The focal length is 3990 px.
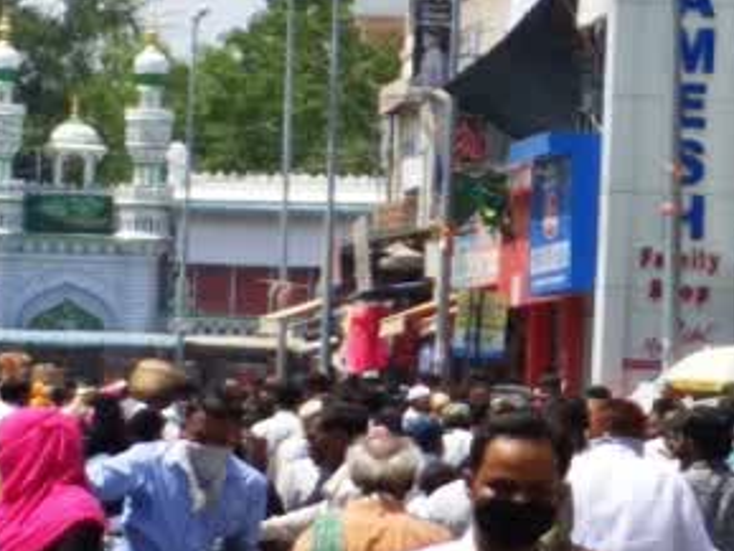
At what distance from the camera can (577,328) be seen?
5306 centimetres

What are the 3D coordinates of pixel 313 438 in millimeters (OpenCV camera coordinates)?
(-222, 677, 16656)

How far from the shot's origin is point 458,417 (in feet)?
78.5

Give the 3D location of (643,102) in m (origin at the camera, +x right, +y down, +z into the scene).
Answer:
(3.46, -2.16, 49.77)

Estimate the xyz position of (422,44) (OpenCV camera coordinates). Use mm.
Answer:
(894, -3706, 63924)

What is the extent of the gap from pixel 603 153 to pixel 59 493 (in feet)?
123

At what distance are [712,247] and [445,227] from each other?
8.99 meters

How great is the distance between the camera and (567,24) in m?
52.5

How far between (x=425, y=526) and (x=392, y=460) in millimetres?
348

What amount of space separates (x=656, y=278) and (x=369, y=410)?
101 feet

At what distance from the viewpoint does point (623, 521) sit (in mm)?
13146

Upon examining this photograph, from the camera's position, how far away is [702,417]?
15839 mm

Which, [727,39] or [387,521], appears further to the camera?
[727,39]

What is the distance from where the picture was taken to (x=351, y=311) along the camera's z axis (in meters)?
71.9

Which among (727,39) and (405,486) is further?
(727,39)

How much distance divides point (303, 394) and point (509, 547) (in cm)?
1760

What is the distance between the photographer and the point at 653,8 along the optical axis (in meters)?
49.4

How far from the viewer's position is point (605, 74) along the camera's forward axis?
50044mm

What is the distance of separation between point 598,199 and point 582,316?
2.96 m

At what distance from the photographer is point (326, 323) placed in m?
69.2
